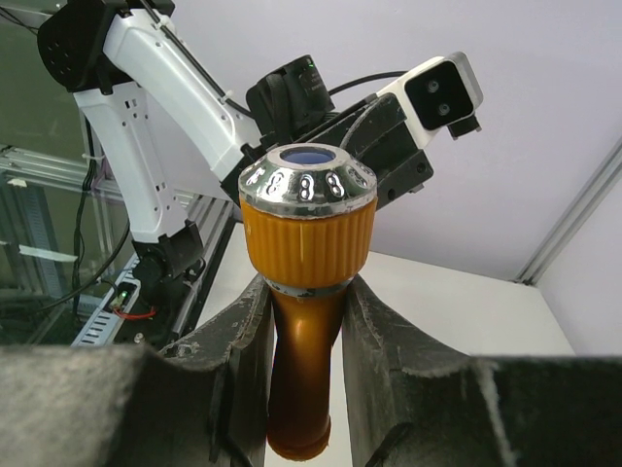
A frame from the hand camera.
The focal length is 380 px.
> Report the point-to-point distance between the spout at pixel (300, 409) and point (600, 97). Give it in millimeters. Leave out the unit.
831
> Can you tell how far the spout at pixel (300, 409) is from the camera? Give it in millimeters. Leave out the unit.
110
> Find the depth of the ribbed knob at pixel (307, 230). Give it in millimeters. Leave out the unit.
91
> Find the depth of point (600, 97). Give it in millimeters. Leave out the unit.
683
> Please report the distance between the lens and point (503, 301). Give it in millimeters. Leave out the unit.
806
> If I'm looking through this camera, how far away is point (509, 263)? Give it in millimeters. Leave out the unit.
922
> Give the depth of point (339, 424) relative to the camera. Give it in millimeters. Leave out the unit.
516
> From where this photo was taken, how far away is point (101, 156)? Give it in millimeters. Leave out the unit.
785
